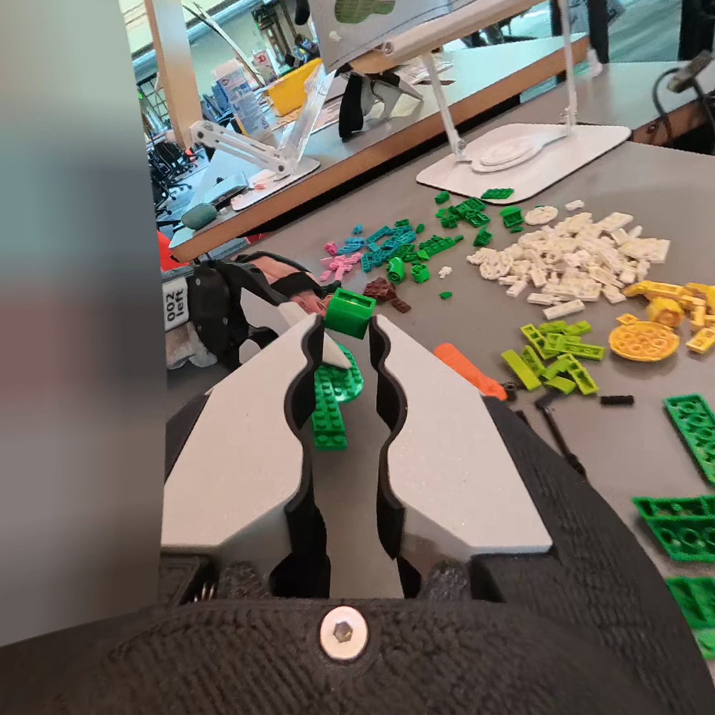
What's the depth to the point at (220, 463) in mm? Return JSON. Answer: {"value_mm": 77}
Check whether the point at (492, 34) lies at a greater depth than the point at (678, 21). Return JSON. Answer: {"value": true}
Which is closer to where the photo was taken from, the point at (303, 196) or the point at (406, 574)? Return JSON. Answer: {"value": "point at (406, 574)"}
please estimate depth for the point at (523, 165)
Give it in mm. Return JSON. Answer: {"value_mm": 477}
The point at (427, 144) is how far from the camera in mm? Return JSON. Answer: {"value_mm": 682}
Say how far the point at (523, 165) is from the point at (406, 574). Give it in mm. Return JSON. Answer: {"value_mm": 464}
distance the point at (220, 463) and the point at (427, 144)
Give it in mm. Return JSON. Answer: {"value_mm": 729}
